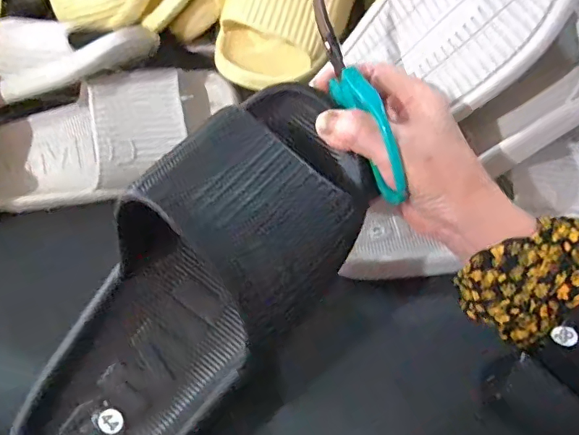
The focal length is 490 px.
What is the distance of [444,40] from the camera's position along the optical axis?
0.33 metres

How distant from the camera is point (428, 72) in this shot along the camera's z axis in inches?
13.45

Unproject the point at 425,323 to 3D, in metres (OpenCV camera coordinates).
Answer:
(0.100, 0.077, 0.350)

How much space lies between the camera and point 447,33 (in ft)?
1.08

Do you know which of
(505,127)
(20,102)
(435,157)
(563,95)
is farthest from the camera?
(20,102)

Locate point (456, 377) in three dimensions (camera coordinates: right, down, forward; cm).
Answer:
(11.8, 11.2, 33.4)

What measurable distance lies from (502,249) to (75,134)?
1.325ft

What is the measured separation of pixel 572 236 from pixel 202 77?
1.167 feet

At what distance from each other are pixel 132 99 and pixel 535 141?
0.33 meters

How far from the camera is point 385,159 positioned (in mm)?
272

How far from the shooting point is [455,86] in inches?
13.03

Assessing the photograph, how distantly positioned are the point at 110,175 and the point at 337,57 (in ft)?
0.81

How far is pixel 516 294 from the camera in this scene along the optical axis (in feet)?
0.88

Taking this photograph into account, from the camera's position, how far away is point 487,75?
31.4 cm

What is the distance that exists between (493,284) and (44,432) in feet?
0.85

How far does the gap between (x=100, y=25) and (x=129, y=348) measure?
0.31 m

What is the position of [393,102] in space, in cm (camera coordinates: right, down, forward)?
(6.6, -7.1, 29.7)

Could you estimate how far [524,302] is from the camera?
0.875 ft

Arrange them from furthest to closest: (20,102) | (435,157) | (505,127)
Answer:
(20,102) > (505,127) > (435,157)

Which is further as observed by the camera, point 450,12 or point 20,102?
point 20,102

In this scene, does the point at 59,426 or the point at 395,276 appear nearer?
the point at 59,426

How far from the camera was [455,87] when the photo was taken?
331 mm

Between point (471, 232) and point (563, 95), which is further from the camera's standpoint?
point (563, 95)
